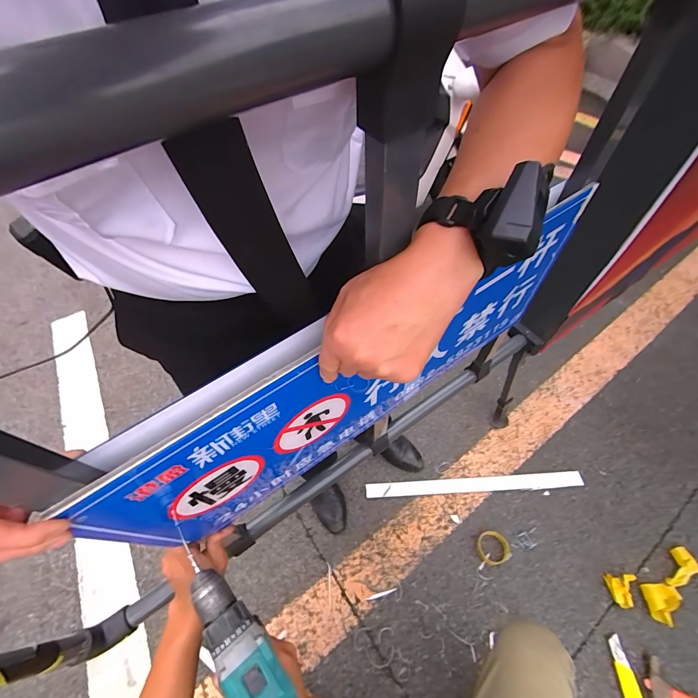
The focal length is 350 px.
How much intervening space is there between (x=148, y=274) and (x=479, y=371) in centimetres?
73.9

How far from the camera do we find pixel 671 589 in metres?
0.92

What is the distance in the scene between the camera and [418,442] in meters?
1.23

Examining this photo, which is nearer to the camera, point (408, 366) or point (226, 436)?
point (408, 366)

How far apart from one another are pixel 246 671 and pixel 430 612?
2.467 ft

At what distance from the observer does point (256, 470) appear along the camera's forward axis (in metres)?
0.44

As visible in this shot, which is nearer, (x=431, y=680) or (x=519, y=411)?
(x=431, y=680)

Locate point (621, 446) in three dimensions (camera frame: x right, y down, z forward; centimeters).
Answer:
(92.7, 33.2, 119.5)

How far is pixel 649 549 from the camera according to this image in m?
1.00

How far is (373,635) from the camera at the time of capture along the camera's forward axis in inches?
36.49

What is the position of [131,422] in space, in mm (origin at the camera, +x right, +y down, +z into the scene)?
(-888, 298, 1434)

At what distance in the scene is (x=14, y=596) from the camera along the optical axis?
3.401 ft

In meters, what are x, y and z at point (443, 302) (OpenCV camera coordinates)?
(0.075, -0.037, 0.279)

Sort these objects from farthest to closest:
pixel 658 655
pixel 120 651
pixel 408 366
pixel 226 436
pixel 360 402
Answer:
pixel 120 651 → pixel 658 655 → pixel 360 402 → pixel 226 436 → pixel 408 366

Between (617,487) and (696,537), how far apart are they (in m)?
0.20

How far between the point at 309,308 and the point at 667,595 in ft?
4.01

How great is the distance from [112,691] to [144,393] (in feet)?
3.12

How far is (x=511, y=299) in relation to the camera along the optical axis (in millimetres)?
592

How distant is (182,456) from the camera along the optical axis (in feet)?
1.05

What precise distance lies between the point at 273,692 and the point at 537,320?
0.97 metres

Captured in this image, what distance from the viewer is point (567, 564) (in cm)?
97.5

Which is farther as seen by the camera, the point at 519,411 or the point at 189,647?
the point at 519,411

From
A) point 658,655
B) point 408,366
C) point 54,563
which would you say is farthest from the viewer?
point 54,563
